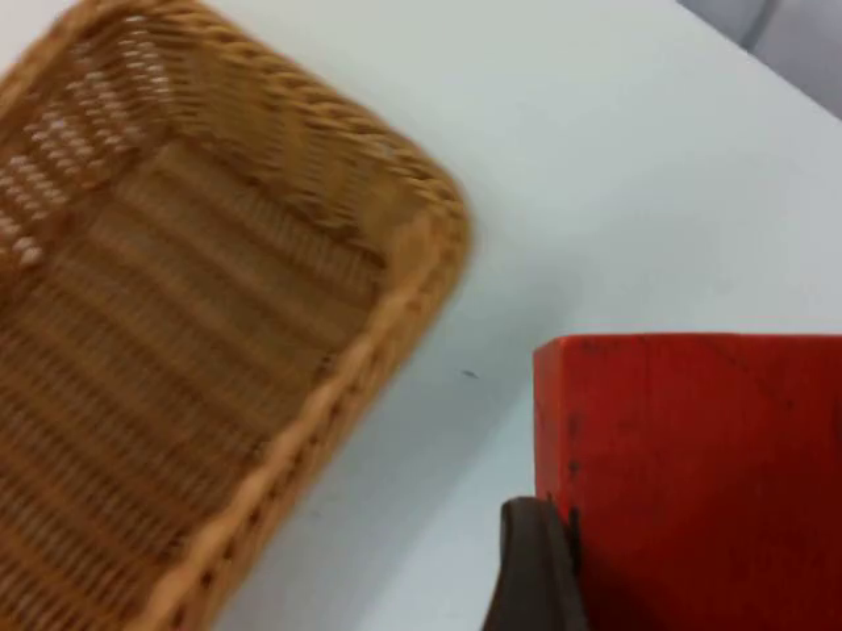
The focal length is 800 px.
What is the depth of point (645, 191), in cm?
37.8
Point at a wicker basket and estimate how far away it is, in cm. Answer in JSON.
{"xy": [229, 253], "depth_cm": 35.7}
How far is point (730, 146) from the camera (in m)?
0.384
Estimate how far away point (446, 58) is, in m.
0.397
